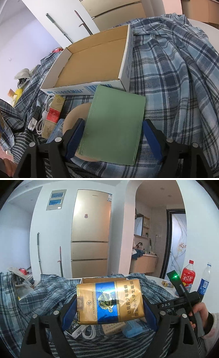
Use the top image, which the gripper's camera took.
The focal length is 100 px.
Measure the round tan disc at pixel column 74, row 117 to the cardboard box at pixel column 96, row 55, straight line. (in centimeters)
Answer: Around 19.1 centimeters
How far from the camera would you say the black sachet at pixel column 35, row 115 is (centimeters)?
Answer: Around 19.9 centimeters
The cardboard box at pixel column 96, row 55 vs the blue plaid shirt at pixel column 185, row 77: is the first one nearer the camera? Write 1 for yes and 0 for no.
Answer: 0
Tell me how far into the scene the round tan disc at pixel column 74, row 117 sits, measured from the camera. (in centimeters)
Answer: Around 11.8 centimeters
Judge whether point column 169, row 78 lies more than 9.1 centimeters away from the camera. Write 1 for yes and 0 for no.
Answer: 1
